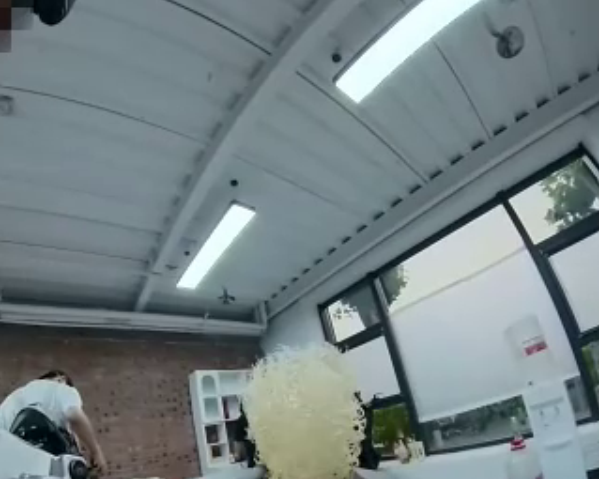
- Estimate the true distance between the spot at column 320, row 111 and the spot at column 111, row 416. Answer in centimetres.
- Roughly 360 centimetres in a straight line.
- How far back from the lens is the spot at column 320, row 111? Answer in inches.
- 82 inches or so.
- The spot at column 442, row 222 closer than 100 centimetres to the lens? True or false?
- false
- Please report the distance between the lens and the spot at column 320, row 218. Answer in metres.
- It's about 3.04 metres away.
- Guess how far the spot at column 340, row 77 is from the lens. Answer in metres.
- Somewhere near 1.49 metres.
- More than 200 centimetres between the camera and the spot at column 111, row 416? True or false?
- true
